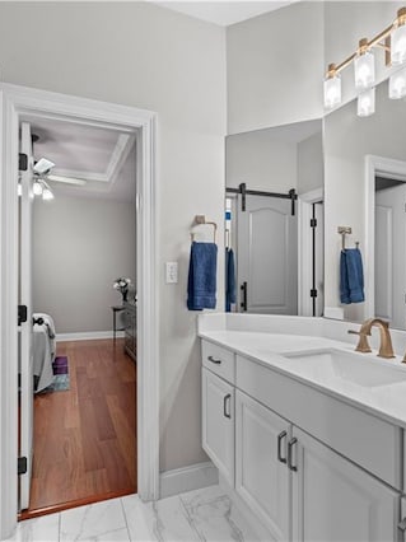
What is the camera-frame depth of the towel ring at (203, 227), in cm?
193.8
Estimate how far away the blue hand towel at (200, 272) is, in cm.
187.2
